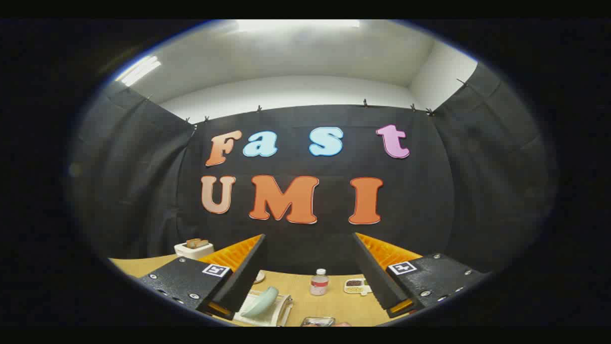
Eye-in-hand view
Operator: How far away from the viewer does pixel (303, 281) sit, in cm? Leave out the unit.
Robot: 62.0
Operator: Work out whether pixel (293, 265) or pixel (260, 142) is the more distant one.
Robot: pixel (260, 142)
Operator: distance camera pixel (361, 282)
I need it in cm. Leave out the unit.
Robot: 56.6
Operator: Say the depth of pixel (238, 236). I need it in cm. Leave out the unit.
Robot: 81.4
Operator: Need depth of pixel (366, 138) from the camera. I need it in cm. Leave out the unit.
Robot: 87.6
Operator: Where along the depth axis is pixel (348, 211), counting from the camera, in cm? Leave out the unit.
Robot: 77.3
